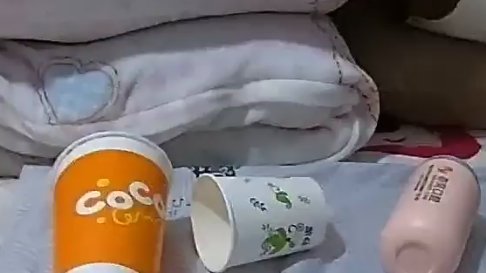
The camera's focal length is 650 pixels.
The orange cup located at 112,180: which way does the white paper cup located at 243,220 have to move to get there, right or left?
left

Would the white paper cup located at 243,220 be narrow enough to fit between fingers spread 8.4 cm apart?
yes

Does the pink cup located at 427,231 have to move left or right to be centred horizontally in the picture?
left

Direction in the image for moving the pink cup located at 427,231 to the orange cup located at 112,180? Answer up or down.
up

